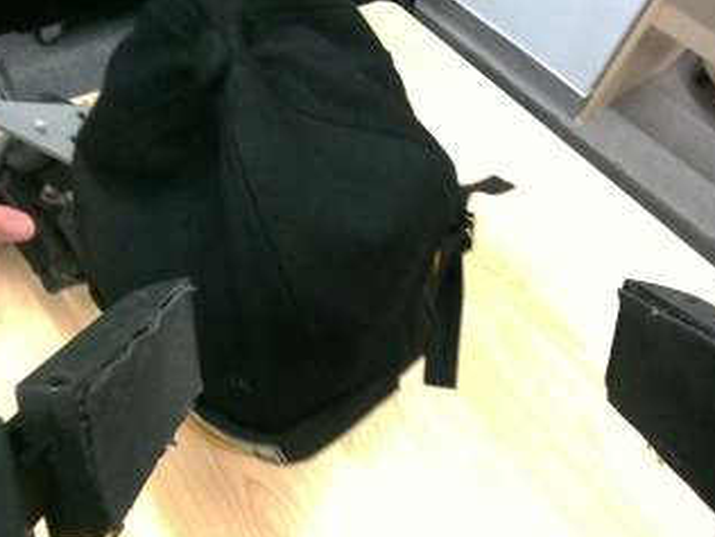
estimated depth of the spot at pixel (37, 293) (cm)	38.1
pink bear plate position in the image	Not in view
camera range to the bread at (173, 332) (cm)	No bread in view
